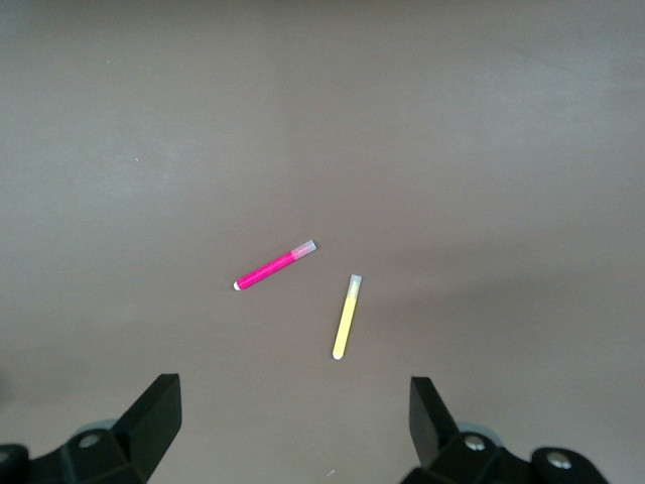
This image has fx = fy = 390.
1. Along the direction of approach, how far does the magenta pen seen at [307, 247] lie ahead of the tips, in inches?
approximately 16.4 in
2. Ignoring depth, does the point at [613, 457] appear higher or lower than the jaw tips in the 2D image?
lower
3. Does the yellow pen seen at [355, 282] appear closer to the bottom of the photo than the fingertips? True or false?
false
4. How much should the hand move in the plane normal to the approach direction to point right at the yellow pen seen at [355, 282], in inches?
2.4 in to the right, then 1.9 in down
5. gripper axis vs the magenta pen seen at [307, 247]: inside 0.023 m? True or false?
true
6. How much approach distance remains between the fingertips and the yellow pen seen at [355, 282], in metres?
approximately 0.418 m
